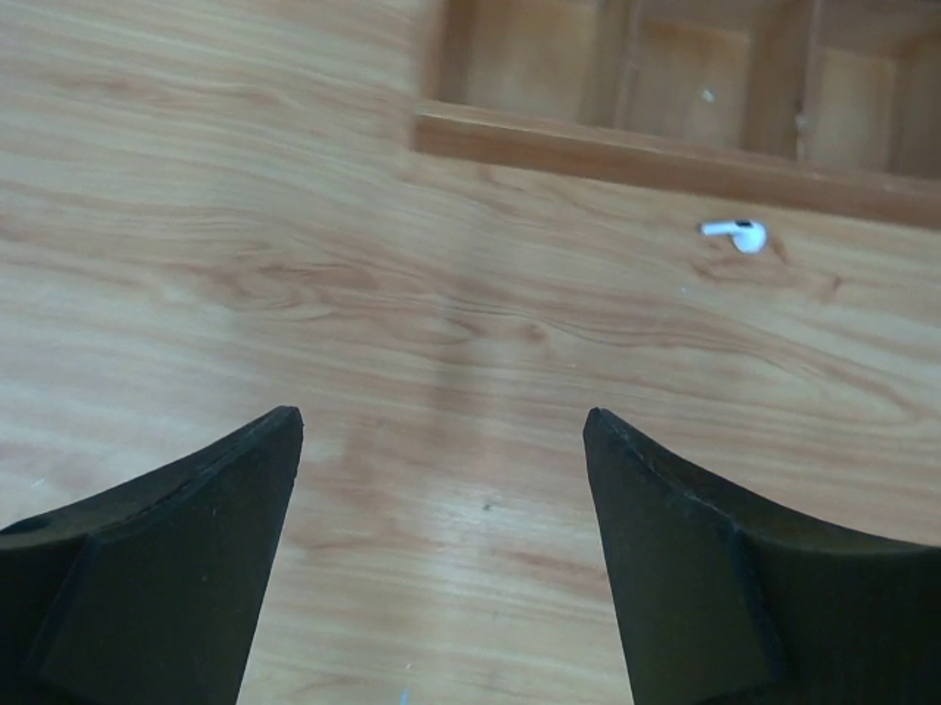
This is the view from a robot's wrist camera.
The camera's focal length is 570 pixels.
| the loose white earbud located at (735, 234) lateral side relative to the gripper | right |
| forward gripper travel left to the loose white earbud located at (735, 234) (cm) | 15.4 |
